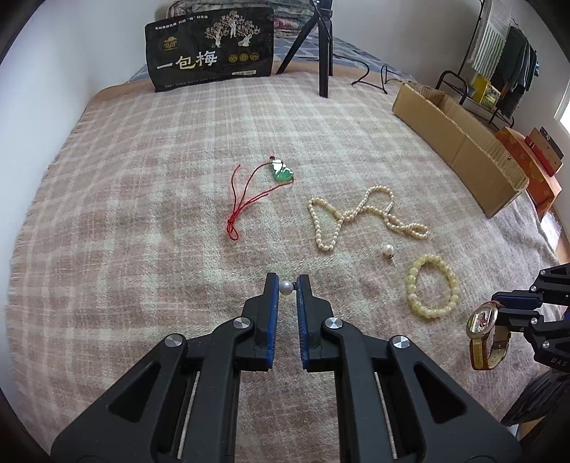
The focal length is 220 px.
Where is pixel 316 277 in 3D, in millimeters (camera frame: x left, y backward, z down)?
(-21, -151, 37)

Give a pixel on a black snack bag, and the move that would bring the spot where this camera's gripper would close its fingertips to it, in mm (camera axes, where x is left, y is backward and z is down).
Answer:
(209, 50), offset (134, -148, -343)

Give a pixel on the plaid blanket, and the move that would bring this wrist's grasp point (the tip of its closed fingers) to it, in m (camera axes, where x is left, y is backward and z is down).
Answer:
[142, 213], offset (0.124, -0.031, -0.045)

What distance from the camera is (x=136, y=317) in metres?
0.117

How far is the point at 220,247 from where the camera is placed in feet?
0.507

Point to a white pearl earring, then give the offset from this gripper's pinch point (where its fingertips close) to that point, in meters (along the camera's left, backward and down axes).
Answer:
(285, 287), offset (0.000, 0.010, 0.000)

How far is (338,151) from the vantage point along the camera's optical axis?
231mm

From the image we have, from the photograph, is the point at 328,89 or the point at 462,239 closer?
the point at 462,239

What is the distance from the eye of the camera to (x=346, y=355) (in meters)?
0.062

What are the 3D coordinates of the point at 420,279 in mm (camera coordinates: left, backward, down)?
(-114, -156, 46)

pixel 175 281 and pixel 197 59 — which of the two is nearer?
pixel 175 281

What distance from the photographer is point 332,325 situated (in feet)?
0.252

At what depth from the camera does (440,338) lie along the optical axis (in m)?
0.128

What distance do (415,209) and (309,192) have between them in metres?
0.112

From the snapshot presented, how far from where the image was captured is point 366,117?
292 millimetres

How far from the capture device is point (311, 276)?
151 mm

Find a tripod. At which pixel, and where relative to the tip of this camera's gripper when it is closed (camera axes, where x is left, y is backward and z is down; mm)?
(326,53), offset (-70, -158, -328)

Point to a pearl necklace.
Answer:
(335, 212)

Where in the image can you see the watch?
(481,320)

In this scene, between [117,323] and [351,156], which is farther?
[351,156]

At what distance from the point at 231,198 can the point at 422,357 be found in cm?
17.0

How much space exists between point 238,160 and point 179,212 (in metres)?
0.079

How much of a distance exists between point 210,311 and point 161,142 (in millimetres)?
199
